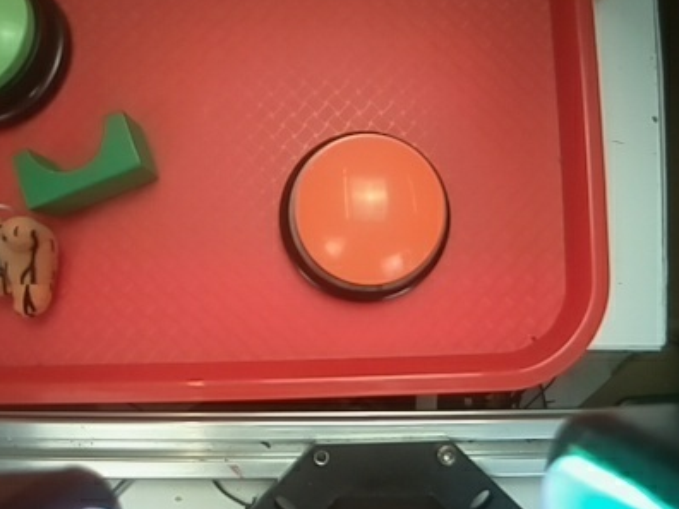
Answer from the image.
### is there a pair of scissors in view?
No, no scissors in view

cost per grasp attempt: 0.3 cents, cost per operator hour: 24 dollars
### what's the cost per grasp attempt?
The cost per grasp attempt is 0.3 cents.

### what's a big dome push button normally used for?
Pressing to trigger something, like a buzzer

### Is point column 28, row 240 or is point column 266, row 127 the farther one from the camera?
Point column 266, row 127

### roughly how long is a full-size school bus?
About 11 to 14 metres

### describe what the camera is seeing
A red tray holding an orange dome button, a green block with a curved cutout, part of a green button and a small tan figure with dark lines, with a metal rail and gripper parts along the bottom.

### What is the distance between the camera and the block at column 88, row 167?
Approximately 26.4 cm

